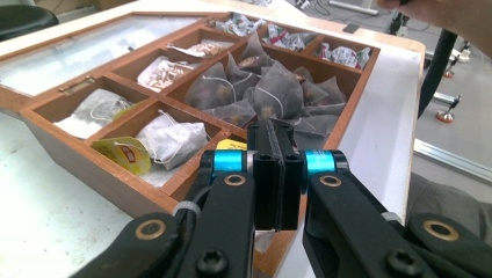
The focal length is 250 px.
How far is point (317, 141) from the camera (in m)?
0.18
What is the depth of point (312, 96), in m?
0.21
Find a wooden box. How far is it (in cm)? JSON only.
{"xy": [140, 198], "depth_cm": 12.9}
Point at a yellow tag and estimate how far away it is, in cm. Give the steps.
Position in the image: (122, 148)
Edges: (107, 139), (149, 165)
Size in pixels = √((149 − 107)² + (165 − 139)²) = 49 px
Real size ≈ 2.8 cm
Depth = focal length × real size / size in pixels = 250 × 2.8 / 49 = 14.3 cm
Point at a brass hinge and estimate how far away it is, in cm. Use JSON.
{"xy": [80, 83], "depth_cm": 19.8}
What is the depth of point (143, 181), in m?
0.13
